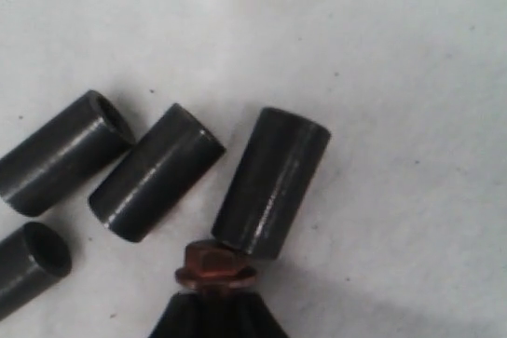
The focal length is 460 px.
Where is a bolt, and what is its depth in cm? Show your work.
Pixel: (217, 268)
Endpoints: (183, 265), (251, 265)
Size in pixels = 251 - 183 = 68 px
Actual size: about 1.6 cm
Distance = focal length * actual size / size in pixels = 460 * 1.6 / 68 = 10.8 cm
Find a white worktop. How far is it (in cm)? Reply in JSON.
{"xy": [414, 140], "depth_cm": 11.5}
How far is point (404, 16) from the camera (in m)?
0.11
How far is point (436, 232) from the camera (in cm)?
11.5
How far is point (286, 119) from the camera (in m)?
0.10
